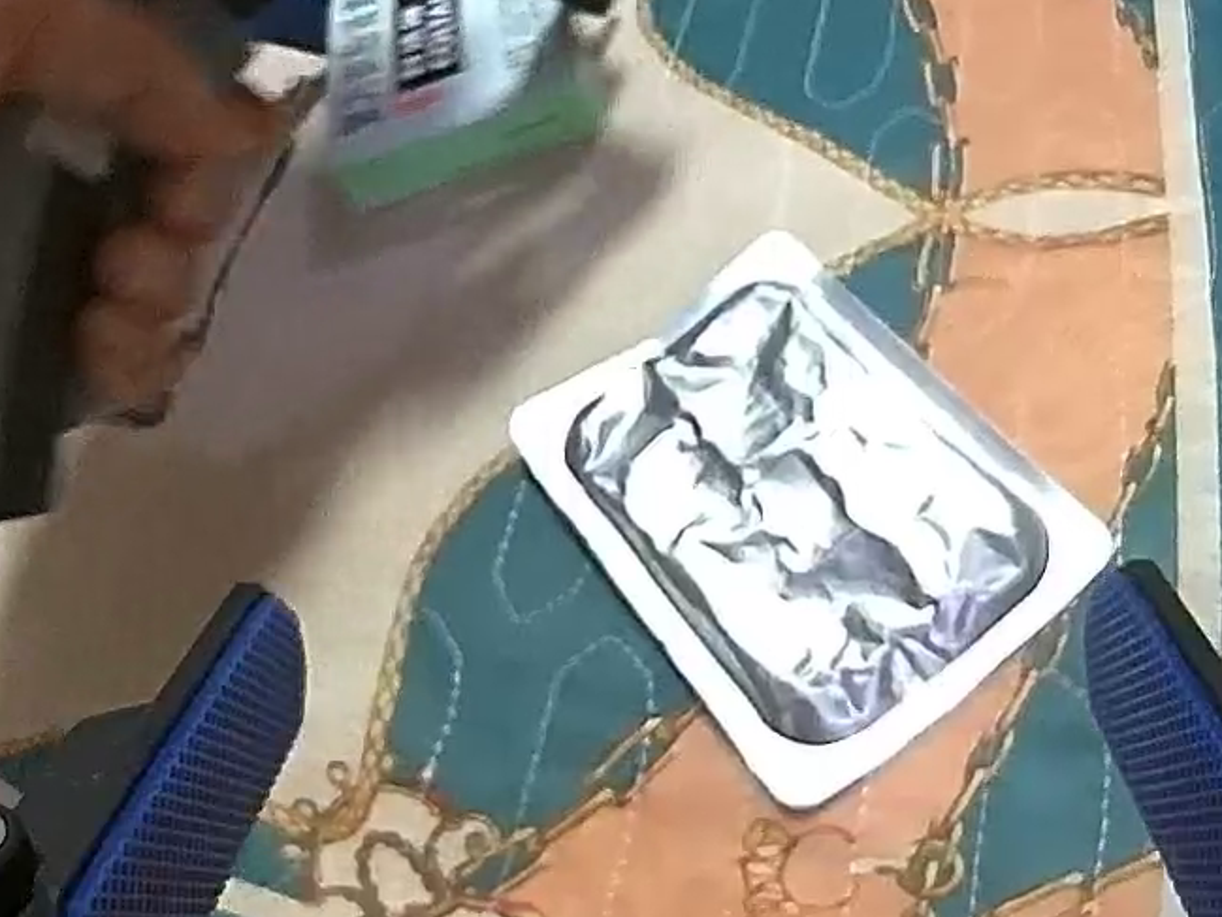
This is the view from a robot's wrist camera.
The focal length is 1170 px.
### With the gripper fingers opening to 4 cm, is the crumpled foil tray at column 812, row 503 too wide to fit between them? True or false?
true

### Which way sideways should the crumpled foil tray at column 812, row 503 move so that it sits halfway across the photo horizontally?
left

